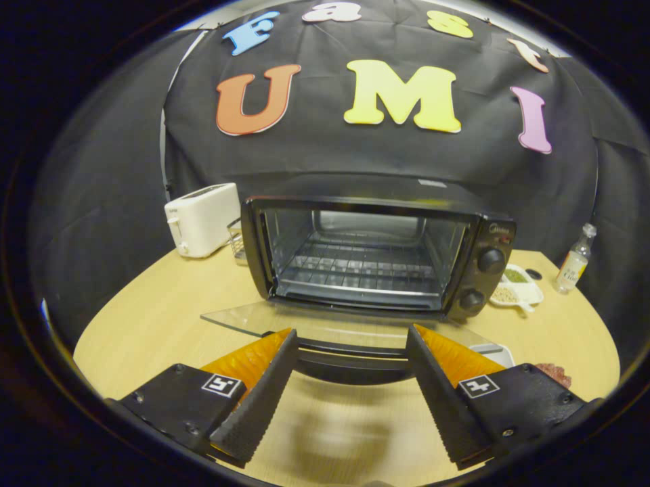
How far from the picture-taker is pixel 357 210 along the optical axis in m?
0.23

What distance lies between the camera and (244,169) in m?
0.65

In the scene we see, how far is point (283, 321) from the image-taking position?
315mm

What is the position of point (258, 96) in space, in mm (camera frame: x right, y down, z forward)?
(-250, -559, 535)

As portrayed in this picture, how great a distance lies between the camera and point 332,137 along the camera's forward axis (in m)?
0.57

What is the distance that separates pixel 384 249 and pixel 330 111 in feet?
1.64

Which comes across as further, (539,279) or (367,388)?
(539,279)

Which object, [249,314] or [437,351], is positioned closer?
[437,351]

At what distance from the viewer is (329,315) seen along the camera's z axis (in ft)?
1.08

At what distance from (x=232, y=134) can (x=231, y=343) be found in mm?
694

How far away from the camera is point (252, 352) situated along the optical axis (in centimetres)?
10.8

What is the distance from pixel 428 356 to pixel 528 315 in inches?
14.43

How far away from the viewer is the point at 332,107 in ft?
1.75

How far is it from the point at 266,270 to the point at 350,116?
549 mm

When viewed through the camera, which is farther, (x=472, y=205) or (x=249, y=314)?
(x=249, y=314)

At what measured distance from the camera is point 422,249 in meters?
0.40

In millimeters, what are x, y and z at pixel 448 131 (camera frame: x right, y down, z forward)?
(349, -389, 485)

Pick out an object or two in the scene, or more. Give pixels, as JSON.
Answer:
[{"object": "glass door", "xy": [296, 323]}]
